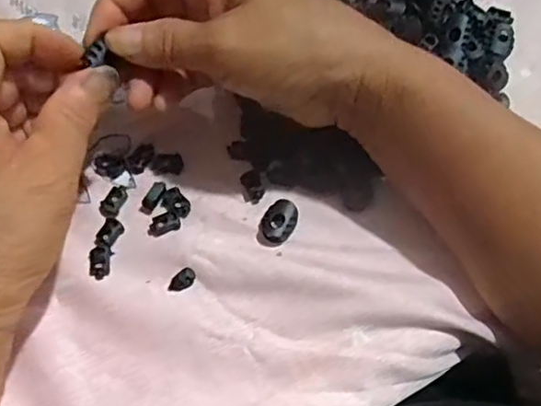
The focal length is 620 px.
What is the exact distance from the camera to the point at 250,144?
344 mm

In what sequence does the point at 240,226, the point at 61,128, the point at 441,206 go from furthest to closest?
1. the point at 240,226
2. the point at 441,206
3. the point at 61,128

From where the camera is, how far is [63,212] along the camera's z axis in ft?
0.844

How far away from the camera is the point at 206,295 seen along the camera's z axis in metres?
0.314

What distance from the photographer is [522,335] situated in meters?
0.299

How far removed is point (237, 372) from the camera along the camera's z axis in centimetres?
29.9

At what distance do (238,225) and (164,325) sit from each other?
64 mm

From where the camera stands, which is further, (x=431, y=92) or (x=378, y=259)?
(x=378, y=259)

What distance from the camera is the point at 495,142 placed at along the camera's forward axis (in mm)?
272

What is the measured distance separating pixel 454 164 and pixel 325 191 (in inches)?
3.06

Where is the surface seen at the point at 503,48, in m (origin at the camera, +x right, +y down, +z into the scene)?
(0.135, -0.089, 0.358)

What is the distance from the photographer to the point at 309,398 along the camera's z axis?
0.295m

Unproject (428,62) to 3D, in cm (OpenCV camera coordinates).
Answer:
(7.0, -6.3, 27.6)

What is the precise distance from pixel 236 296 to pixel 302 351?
4.2 centimetres

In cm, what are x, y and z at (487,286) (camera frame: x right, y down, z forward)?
(10.6, 4.1, 29.9)

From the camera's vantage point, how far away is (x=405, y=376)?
30.5 cm

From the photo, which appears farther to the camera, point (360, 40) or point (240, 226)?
point (240, 226)

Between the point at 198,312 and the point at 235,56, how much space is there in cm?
12.8

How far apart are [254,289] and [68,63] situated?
13.8 cm

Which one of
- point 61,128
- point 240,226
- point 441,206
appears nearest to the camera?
point 61,128

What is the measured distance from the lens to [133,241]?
0.324 meters

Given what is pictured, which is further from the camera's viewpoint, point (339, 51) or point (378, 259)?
point (378, 259)
